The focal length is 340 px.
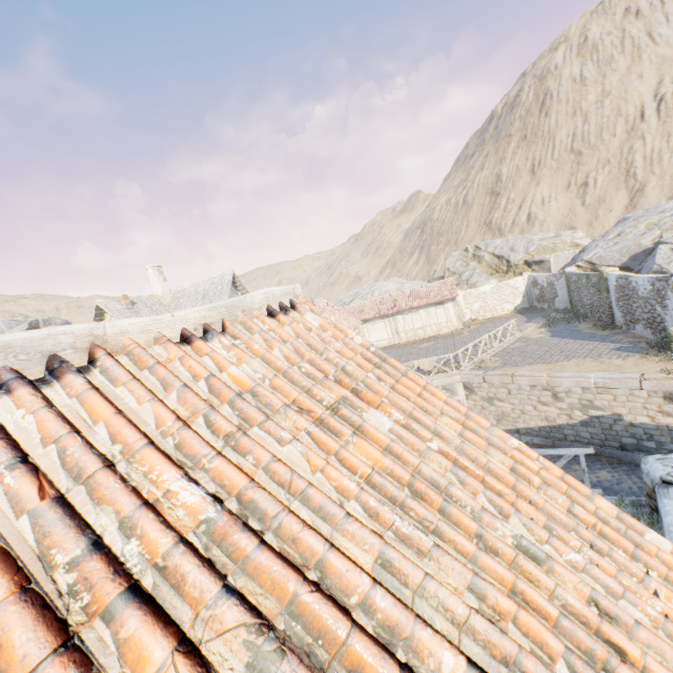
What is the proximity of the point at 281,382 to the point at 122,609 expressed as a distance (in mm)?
1350

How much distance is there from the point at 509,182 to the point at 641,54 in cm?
2631

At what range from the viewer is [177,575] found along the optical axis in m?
1.14

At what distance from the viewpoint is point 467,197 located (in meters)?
69.9

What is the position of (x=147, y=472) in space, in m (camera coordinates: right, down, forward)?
(-0.78, 0.57, 1.40)

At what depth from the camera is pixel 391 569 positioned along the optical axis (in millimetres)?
1495

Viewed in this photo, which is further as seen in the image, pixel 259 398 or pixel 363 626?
pixel 259 398

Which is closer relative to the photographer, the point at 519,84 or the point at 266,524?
the point at 266,524

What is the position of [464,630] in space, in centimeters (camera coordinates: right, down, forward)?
(54, 123, 141)

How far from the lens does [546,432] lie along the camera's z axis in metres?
15.3

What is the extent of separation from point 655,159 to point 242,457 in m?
60.8

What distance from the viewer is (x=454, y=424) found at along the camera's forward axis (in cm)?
272

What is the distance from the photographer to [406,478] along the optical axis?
198cm

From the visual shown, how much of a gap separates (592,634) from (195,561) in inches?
77.1

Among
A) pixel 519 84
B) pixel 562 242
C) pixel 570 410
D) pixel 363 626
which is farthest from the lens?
pixel 519 84

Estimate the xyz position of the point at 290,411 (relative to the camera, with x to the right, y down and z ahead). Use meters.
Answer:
(-0.27, 0.45, 2.02)

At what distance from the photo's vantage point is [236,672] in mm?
1030

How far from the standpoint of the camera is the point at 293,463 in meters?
1.78

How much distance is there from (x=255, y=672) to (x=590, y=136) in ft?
237

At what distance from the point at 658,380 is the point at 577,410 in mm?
3021

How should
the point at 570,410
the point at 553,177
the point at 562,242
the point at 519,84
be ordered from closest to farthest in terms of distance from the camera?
the point at 570,410 < the point at 562,242 < the point at 553,177 < the point at 519,84

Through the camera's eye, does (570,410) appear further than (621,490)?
Yes

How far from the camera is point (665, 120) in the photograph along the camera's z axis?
4422 cm
